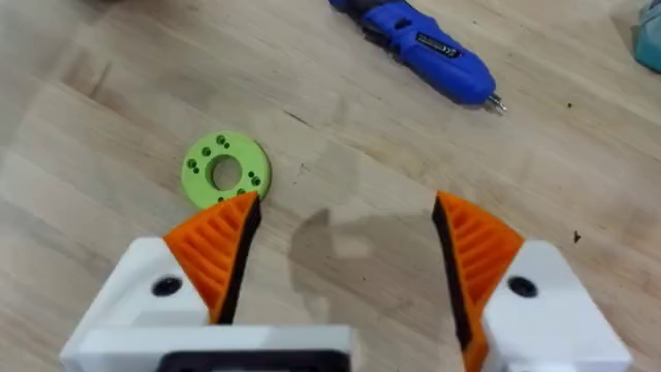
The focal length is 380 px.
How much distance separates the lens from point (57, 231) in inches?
16.70

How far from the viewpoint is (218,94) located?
0.44 m

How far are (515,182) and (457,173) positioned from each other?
0.07 metres

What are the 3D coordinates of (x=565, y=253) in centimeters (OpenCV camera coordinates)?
(26.3, 8.3, 43.0)

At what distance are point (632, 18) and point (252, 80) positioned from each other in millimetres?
470

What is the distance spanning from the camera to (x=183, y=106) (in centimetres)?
44.1

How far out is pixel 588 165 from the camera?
1.448ft

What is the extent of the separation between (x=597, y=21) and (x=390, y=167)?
31.5 centimetres

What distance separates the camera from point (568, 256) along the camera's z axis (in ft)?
1.41

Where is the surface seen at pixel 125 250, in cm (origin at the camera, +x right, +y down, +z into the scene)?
(-23.4, 7.8, 42.2)

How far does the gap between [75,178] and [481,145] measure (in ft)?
1.54

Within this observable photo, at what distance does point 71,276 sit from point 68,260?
0.058ft

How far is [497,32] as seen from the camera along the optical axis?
45.8 cm

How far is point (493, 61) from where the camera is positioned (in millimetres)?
453

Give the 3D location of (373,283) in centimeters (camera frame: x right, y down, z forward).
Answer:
(4.3, 11.5, 42.1)

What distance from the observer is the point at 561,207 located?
1.427 feet

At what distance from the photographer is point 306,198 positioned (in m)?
0.43

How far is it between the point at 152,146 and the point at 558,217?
0.47m
